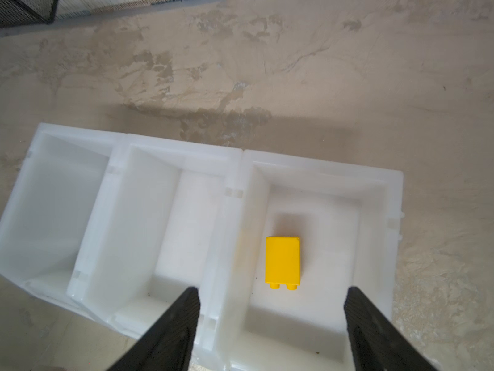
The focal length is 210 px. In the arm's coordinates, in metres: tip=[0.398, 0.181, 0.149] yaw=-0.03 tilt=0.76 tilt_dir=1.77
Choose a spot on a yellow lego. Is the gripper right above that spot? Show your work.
Yellow lego: at (282, 248)
Going straight down, the gripper lands at: (293, 273)
Offset right in the picture ≈ -0.009 m
Offset up in the picture ≈ 0.021 m
Picture right, in the arm's axes = (cos(yaw), sin(yaw)) = (cos(-0.03), sin(-0.03)) = (1.000, -0.030)
Picture up, in the arm's axes = (-sin(yaw), cos(yaw)) = (0.030, 1.000)
Move = offset right × picture right + offset up × picture up = -0.009 × (1.000, -0.030) + 0.021 × (0.030, 1.000) = (-0.008, 0.021) m
Goal = tip + move = (0.398, 0.181) + (-0.008, 0.021) = (0.390, 0.202) m
Distance to move = √((-0.008)² + 0.021²) = 0.022 m
Lined up (within 0.02 m)? 0.022 ≥ 0.02, so no
